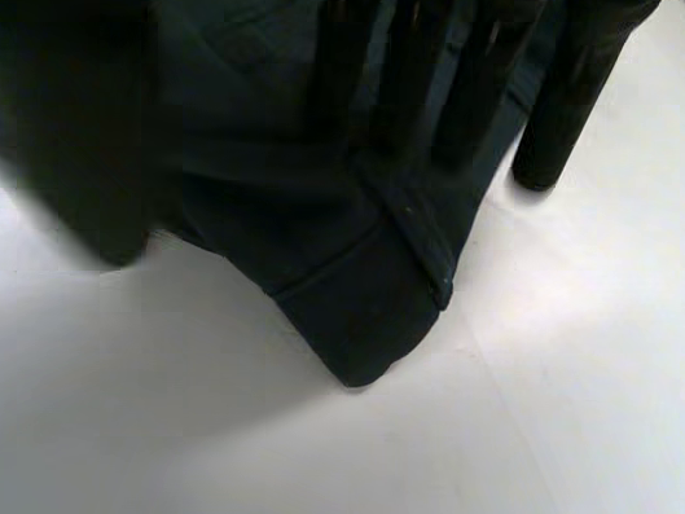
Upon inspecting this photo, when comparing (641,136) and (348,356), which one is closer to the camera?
(348,356)

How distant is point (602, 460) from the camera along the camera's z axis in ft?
0.634

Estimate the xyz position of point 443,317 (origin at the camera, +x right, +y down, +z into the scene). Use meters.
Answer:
(0.037, 0.022, 0.188)

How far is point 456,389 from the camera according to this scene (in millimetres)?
179

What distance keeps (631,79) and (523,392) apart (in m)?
0.295

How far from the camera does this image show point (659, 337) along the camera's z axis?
24.1 cm

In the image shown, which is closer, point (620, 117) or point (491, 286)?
point (491, 286)

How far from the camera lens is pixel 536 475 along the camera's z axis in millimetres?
179

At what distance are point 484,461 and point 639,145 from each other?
0.249m

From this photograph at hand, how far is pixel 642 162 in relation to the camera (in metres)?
0.314

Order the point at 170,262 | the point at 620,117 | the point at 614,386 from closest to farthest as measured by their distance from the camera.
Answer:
the point at 170,262
the point at 614,386
the point at 620,117

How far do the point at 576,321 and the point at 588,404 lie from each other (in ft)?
0.117

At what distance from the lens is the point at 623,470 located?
19.6cm

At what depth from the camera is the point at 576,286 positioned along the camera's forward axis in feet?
0.751

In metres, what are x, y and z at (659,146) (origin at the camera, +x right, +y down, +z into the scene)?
(0.213, -0.074, 0.337)

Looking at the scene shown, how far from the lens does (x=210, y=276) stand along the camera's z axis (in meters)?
0.164

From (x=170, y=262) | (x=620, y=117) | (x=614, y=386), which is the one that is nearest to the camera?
(x=170, y=262)

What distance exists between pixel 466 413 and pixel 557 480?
4.2 centimetres

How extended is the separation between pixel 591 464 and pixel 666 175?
0.216 m

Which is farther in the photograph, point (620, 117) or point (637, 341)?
point (620, 117)

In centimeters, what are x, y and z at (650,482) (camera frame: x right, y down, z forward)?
(12.1, 8.8, 20.0)

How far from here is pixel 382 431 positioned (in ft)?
0.544
